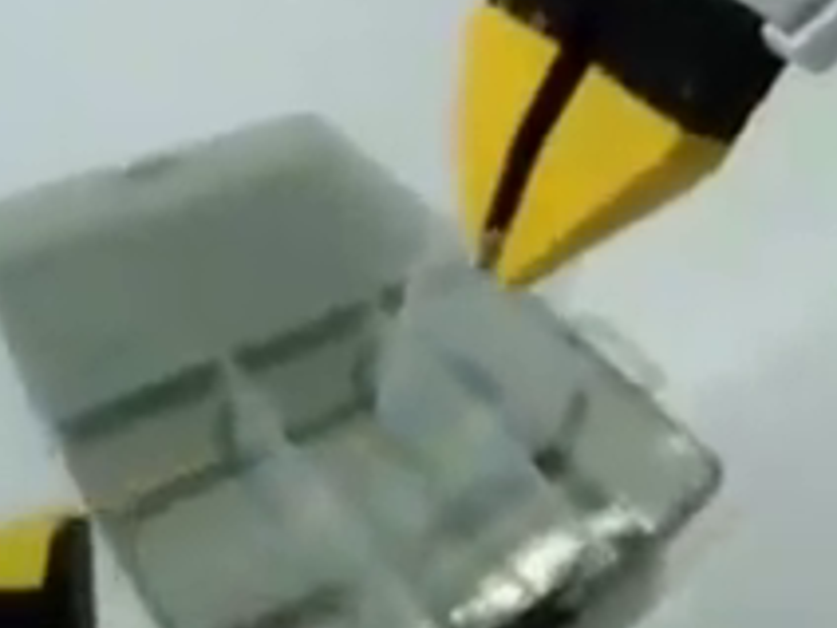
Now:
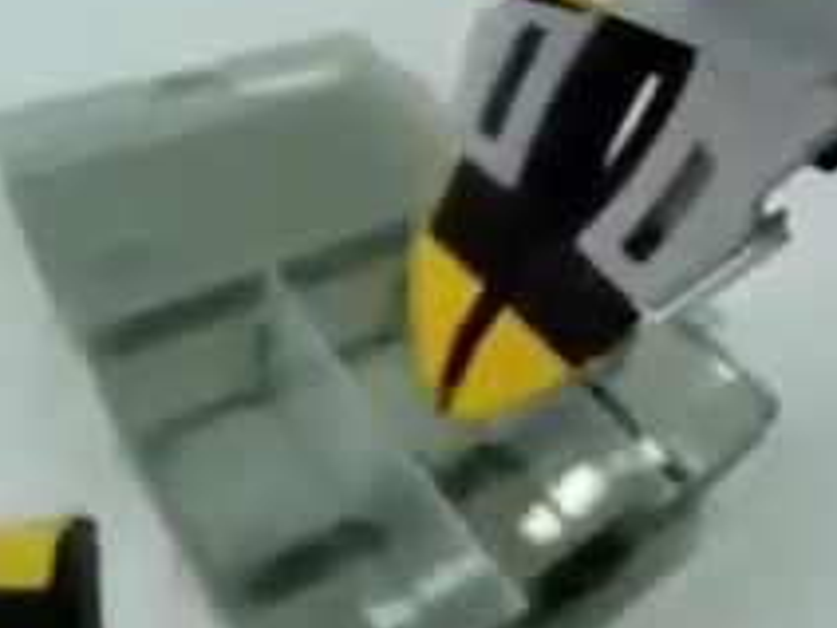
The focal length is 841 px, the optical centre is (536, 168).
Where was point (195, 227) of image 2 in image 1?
[162, 312]
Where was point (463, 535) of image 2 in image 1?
[418, 607]
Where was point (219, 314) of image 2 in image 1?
[183, 400]
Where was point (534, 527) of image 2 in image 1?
[488, 594]
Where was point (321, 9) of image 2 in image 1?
[285, 85]
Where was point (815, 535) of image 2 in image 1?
[773, 587]
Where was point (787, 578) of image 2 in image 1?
out of view
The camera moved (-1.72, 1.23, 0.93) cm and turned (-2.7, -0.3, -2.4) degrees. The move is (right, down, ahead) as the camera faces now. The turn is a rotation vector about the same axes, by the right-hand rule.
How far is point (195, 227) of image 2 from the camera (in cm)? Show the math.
In image 1: (162, 312)
Lens distortion: too large to triangulate
Depth ~ 26.1 cm
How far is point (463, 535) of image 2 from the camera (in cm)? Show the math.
In image 1: (418, 607)
Lens distortion: too large to triangulate
Depth ~ 17.6 cm
